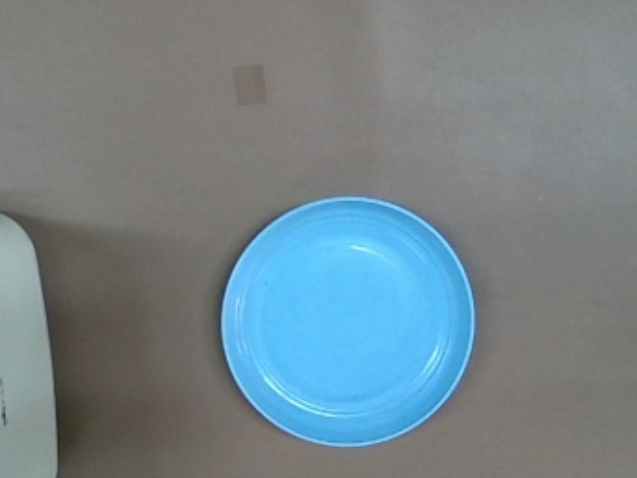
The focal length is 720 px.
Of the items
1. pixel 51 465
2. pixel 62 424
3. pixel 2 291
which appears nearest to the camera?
pixel 2 291

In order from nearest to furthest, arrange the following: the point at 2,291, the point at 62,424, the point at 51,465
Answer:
the point at 2,291 < the point at 51,465 < the point at 62,424

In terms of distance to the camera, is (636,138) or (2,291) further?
(636,138)

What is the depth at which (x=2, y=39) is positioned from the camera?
55.3 centimetres

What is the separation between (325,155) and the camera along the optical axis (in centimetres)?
57.8

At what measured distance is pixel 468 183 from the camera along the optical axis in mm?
588

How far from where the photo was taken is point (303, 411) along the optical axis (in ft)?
1.90

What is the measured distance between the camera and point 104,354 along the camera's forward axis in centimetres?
57.5

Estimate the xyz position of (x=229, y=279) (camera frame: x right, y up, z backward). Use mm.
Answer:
(-73, -33, -579)

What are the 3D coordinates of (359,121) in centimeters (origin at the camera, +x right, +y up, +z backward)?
(3.1, 9.2, -57.8)

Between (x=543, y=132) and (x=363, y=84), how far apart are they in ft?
0.49

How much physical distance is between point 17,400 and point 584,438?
45.3 centimetres

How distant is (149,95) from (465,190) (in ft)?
0.86

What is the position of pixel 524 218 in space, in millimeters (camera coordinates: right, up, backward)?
(166, 16, -593)

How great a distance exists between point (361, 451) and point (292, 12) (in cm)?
35.8

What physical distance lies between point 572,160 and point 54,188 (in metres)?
0.41

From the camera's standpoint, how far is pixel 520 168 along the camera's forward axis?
0.59 m

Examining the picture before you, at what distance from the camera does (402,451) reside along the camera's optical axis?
59.8 centimetres

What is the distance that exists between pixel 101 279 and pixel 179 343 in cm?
8.1

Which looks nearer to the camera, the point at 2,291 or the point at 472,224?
the point at 2,291

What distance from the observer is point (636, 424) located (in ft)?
2.01

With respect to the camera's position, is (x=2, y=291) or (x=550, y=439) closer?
(x=2, y=291)

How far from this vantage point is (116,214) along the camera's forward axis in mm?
568
